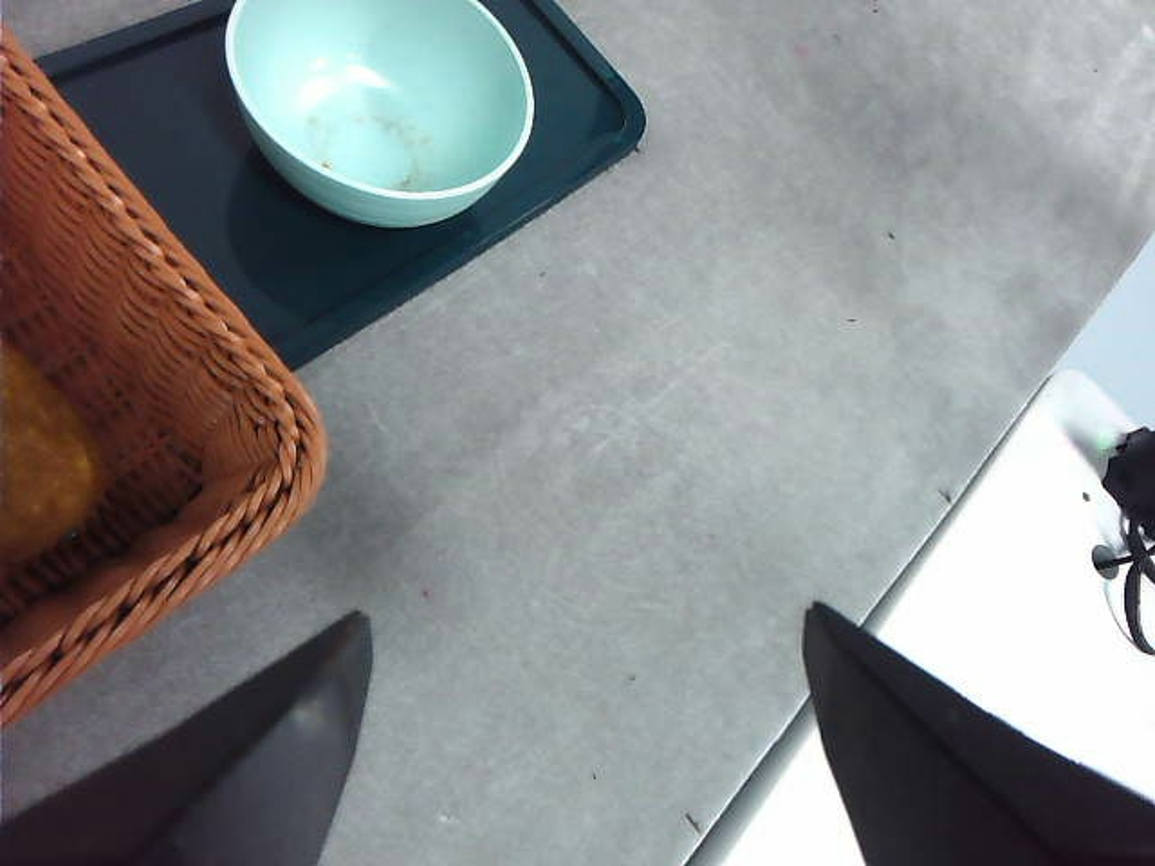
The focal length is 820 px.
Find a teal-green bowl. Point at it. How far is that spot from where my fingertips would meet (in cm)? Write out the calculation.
Where the fingertips would meet: at (597, 630), depth ≈ 12.3 cm
Teal-green bowl: at (390, 107), depth ≈ 38.6 cm
Ahead = object depth − fingertip depth = 38.6 − 12.3 = 26.3 cm
Right of the fingertips ≈ -9.5 cm
Down from the fingertips ≈ -18.3 cm
Total distance = √(ahead² + right² + down²) = √(26.3² + (-9.5)² + (-18.3)²) = 33.4 cm
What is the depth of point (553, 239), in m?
0.40
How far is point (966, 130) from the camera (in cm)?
55.4
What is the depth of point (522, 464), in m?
0.36
